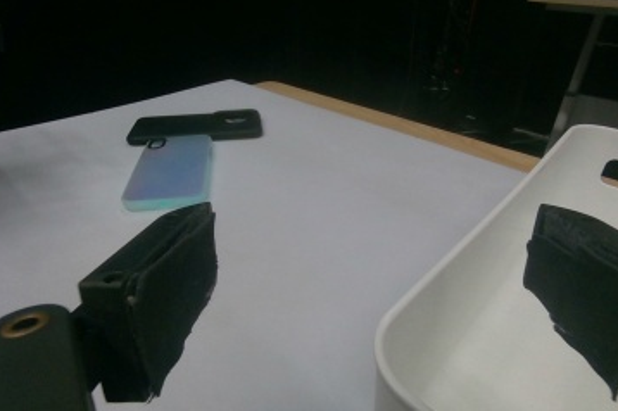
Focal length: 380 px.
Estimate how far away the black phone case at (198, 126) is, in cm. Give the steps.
True size ~ 16.2 cm
Edge pixels: (129, 131), (260, 123)
Size in pixels = sqrt((260 - 129)**2 + (131 - 123)**2) = 131 px
Distance = focal length * true size / size in pixels = 380 * 16.2 / 131 = 47.0 cm
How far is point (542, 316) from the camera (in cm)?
24.5
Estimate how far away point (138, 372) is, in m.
0.07
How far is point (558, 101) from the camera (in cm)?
162.8
